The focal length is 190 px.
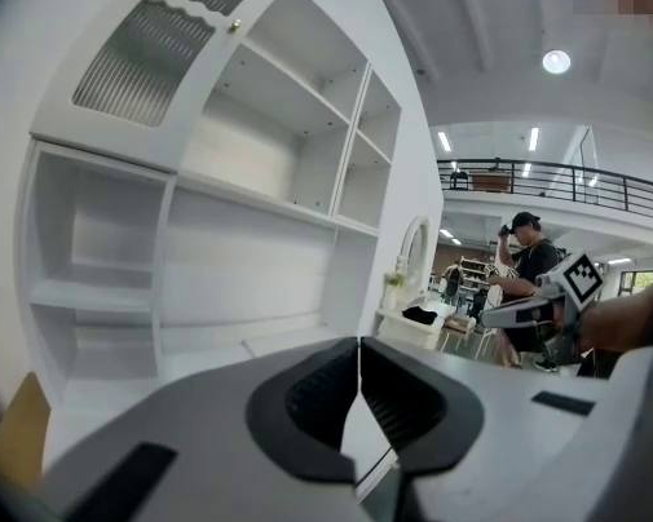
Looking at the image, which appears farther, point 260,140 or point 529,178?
point 529,178

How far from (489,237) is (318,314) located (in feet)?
18.48

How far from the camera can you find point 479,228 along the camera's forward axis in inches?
168.33

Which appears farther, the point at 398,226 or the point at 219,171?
the point at 398,226

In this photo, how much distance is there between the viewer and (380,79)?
0.56 m

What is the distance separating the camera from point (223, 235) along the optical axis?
0.60m

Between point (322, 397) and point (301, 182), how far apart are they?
0.68 meters

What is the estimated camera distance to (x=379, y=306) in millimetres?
1435

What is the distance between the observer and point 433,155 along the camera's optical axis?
5.684ft

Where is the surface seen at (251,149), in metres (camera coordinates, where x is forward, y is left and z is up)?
(0.576, 0.258, 0.362)

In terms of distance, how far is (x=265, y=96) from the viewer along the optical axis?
1.483 feet

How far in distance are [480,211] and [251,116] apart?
4508mm

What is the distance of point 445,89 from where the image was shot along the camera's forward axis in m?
3.18

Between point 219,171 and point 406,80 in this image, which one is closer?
point 219,171

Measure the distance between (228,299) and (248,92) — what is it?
25.82 inches

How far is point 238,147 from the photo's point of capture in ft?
1.80

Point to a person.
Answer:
(530,257)

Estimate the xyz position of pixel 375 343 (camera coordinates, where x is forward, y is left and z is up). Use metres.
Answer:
(0.101, -0.026, -0.046)
